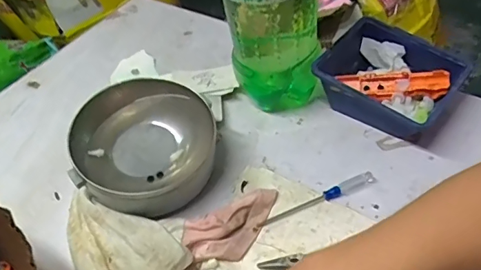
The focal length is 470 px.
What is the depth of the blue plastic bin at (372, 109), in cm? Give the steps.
Opposite edges: (327, 49), (446, 108)
Real span ≈ 15.2 cm
Span in pixels = √((446 - 327)² + (108 - 49)²) = 133 px
Distance = focal length · real span / span in pixels = 470 · 15.2 / 133 = 53.7 cm
